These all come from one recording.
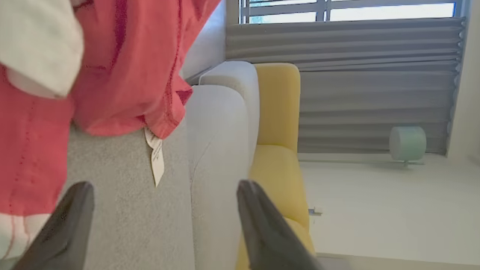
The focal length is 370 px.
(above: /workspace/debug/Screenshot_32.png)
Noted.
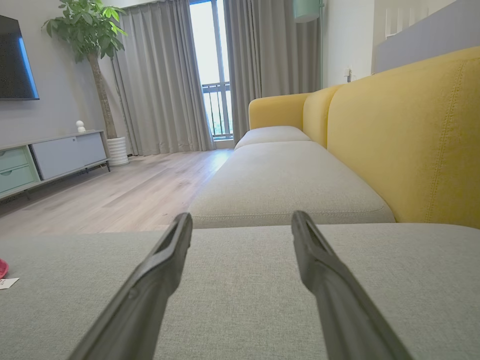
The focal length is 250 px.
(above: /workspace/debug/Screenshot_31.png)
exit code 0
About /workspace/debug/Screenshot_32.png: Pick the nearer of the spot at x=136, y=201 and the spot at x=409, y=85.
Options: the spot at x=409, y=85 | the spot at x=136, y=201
the spot at x=136, y=201

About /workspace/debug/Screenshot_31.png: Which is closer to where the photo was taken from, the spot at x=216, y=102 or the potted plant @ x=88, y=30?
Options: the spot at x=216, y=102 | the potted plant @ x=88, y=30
the potted plant @ x=88, y=30

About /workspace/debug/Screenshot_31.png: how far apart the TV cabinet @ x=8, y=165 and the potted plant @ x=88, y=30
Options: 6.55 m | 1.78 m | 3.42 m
1.78 m

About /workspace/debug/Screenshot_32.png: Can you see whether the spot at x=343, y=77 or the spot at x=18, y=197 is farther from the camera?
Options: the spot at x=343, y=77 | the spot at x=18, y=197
the spot at x=343, y=77

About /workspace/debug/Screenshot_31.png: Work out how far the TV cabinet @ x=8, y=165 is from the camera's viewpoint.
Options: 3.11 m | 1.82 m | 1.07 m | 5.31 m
1.82 m

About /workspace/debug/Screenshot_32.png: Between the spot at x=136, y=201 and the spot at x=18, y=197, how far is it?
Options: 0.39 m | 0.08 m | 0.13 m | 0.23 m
0.13 m

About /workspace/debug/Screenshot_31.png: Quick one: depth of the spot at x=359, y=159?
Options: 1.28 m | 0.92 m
0.92 m

